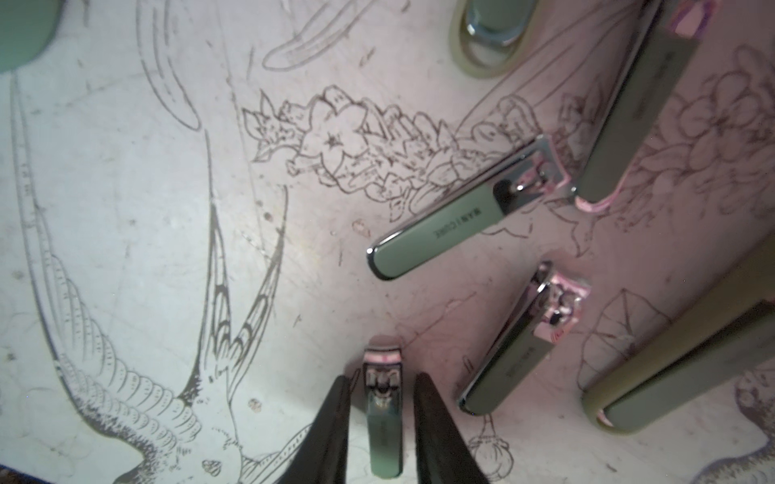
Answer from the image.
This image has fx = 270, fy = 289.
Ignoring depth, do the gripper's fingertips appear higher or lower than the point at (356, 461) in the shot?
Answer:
higher
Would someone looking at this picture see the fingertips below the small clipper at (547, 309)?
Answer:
yes
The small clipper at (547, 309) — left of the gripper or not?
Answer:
no
